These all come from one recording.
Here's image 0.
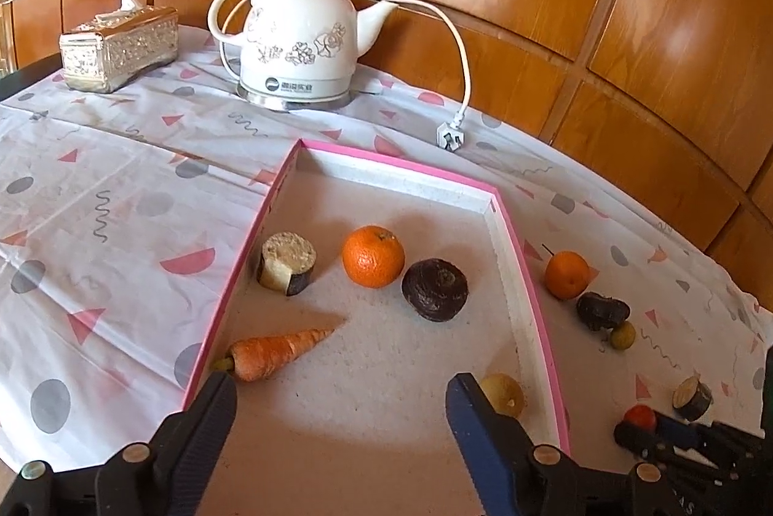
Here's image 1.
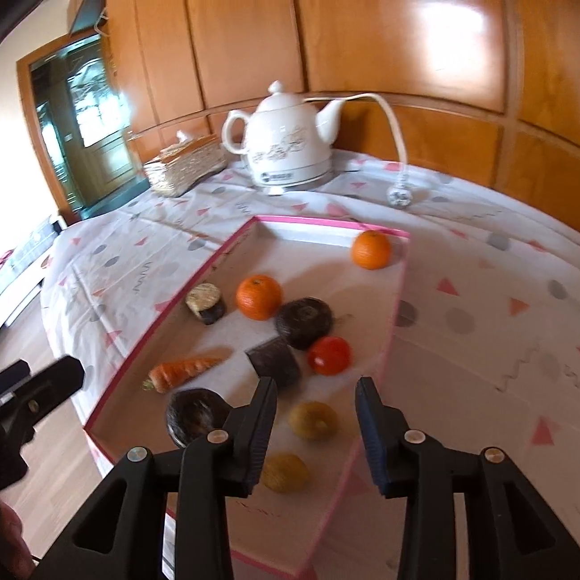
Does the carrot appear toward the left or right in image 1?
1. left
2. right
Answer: 1
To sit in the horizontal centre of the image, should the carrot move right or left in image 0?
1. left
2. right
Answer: 2
